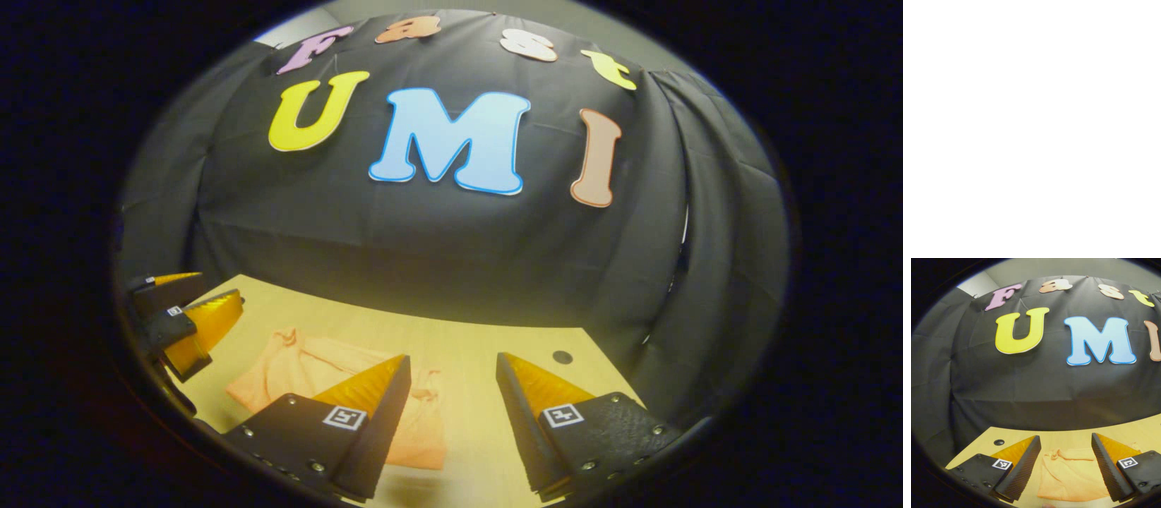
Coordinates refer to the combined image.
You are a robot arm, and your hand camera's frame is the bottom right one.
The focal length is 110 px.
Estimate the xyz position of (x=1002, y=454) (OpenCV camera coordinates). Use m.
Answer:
(-0.040, 0.078, 0.085)

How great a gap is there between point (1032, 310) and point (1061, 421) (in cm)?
77.2

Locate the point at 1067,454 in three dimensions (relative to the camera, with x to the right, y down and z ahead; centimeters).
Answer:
(9.4, 29.1, 31.1)

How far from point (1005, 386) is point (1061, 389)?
1.003ft

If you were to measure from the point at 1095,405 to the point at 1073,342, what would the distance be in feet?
1.243

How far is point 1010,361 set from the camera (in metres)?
0.598

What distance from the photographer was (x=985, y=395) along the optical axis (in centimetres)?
64.8

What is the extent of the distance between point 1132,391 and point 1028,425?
61.4cm

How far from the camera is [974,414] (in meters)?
0.689

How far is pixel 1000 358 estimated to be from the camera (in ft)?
2.018

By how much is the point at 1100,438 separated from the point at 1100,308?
760 millimetres

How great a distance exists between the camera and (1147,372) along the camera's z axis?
1.245ft

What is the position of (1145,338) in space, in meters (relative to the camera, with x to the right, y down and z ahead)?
(0.625, -0.333, 0.367)

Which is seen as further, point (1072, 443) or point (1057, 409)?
point (1057, 409)

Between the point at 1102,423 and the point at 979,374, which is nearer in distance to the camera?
the point at 1102,423

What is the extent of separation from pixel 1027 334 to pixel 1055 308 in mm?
263

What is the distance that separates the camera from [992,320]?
0.647 meters

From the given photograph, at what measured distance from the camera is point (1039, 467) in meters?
0.266

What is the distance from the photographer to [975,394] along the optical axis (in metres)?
0.671

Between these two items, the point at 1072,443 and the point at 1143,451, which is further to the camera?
the point at 1072,443

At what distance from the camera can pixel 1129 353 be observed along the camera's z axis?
0.415 meters
